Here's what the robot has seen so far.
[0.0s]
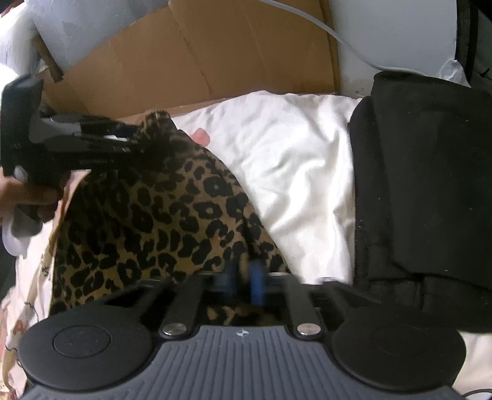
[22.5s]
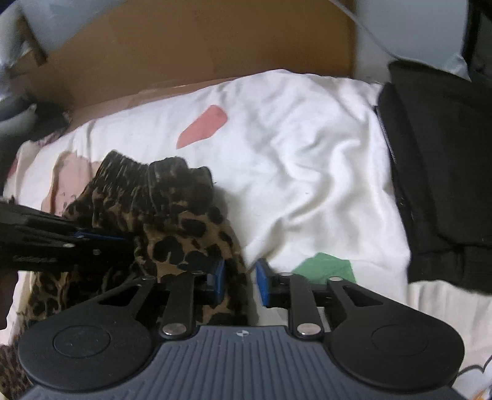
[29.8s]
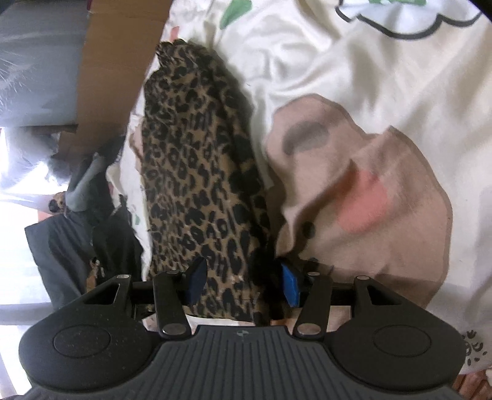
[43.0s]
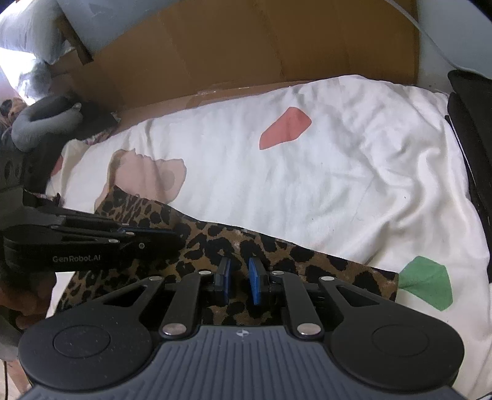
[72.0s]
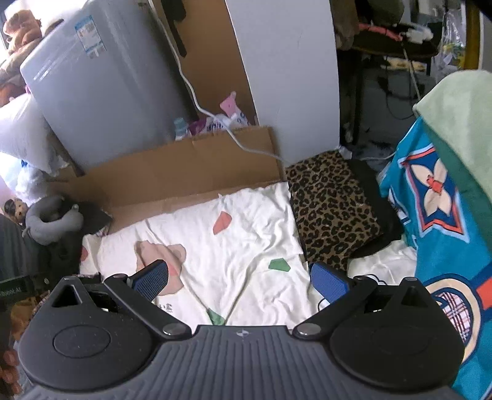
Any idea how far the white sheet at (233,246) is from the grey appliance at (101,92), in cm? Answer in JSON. {"answer_cm": 64.8}
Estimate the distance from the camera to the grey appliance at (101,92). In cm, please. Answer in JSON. {"answer_cm": 55.7}
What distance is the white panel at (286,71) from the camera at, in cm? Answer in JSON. {"answer_cm": 48.6}
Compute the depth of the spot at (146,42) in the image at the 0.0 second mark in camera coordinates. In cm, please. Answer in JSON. {"answer_cm": 33.0}
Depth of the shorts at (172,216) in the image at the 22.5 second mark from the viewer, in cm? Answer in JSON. {"answer_cm": 17.7}
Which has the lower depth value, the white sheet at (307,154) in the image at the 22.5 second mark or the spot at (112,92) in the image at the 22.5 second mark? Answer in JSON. {"answer": "white sheet at (307,154) in the image at the 22.5 second mark"}
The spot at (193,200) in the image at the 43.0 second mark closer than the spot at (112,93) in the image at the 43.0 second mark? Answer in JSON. {"answer": true}
